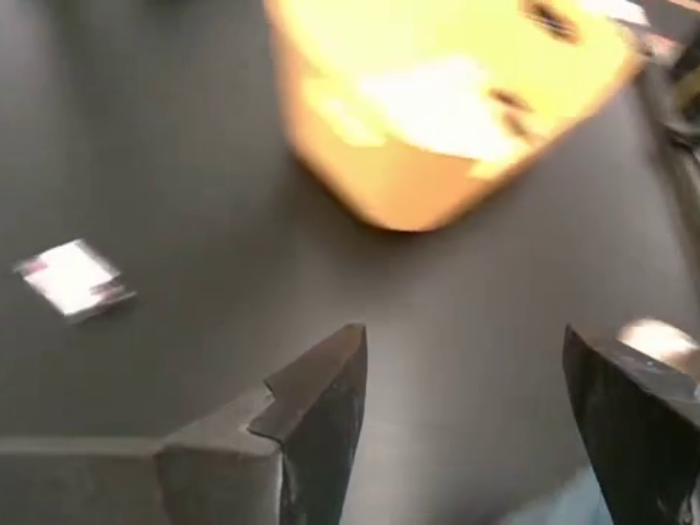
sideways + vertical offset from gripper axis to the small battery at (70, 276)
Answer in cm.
left 23.7cm and down 5.9cm
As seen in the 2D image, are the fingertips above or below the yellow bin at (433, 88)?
below
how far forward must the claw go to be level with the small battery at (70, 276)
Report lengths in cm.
18.8cm
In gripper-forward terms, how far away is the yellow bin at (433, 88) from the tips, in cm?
44.1cm
